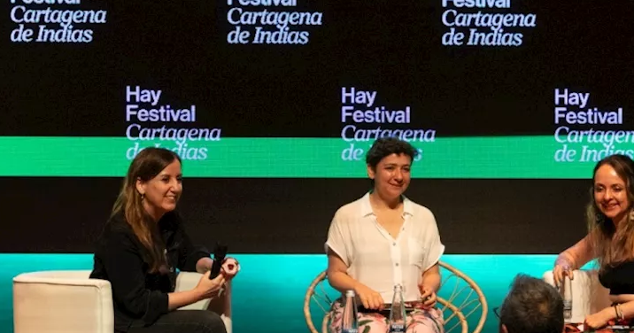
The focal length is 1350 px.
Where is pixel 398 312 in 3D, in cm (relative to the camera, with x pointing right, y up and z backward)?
(31, -56, -513)

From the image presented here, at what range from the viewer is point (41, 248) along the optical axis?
6.86 m

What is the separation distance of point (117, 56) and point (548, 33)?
218 centimetres

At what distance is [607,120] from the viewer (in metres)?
6.82

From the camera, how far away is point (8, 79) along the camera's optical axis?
6.86 m

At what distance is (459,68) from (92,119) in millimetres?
1865

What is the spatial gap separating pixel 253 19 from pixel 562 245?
6.35 feet

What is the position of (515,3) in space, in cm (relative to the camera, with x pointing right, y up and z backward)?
(101, 82, -684)

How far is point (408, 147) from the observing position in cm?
576

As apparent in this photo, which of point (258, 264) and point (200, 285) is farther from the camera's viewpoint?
point (258, 264)

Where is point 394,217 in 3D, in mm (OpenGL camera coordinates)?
(338, -222, -5881)

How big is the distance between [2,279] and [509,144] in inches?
116

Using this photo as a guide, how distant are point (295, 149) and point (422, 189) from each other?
2.23 feet

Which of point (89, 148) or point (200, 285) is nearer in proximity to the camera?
point (200, 285)

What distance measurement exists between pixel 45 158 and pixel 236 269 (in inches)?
74.2

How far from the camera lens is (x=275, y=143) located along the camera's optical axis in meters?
6.85

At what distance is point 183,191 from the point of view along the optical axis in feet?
22.5

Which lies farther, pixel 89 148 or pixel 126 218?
pixel 89 148

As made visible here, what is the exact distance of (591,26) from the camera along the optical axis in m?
6.82

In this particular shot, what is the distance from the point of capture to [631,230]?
210 inches

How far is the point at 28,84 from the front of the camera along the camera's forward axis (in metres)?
6.86
